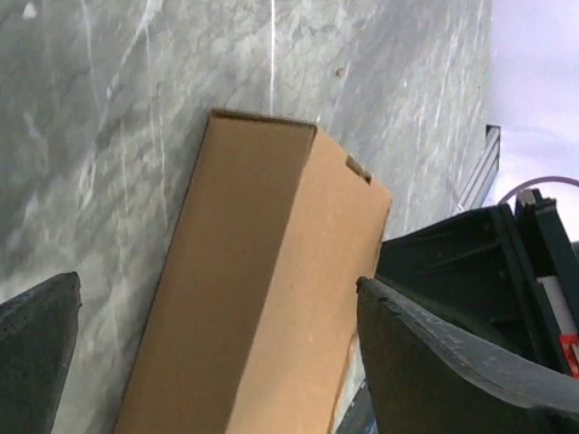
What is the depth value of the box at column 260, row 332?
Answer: 18.4 centimetres
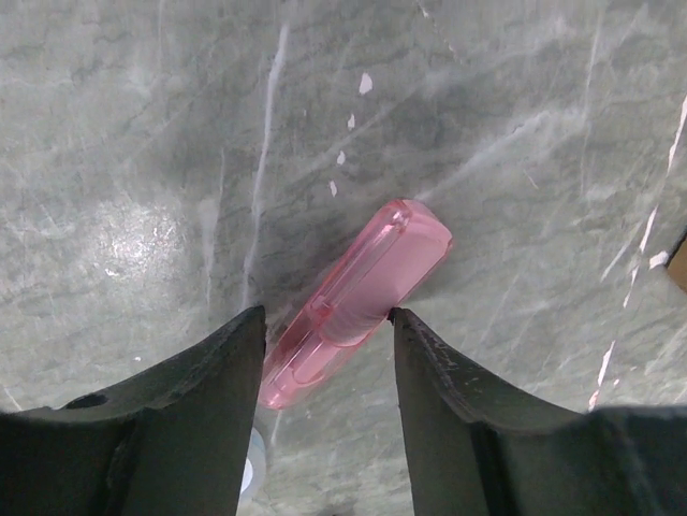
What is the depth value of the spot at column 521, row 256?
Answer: 15.8 centimetres
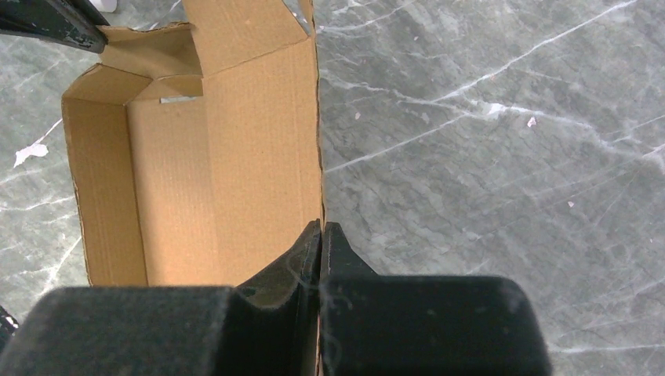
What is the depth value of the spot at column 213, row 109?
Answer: 21.4 centimetres
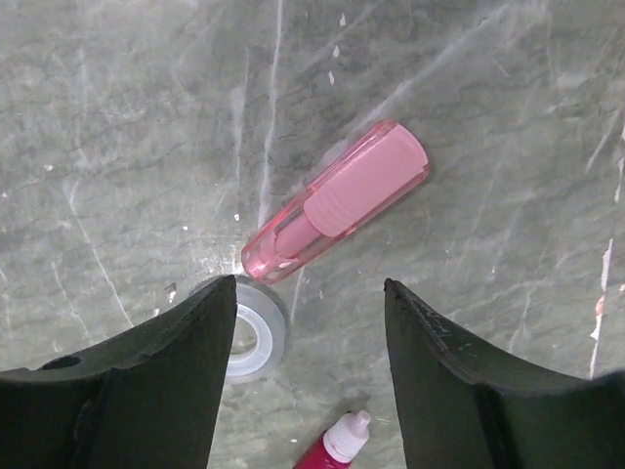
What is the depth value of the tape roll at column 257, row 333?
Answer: 19.0 centimetres
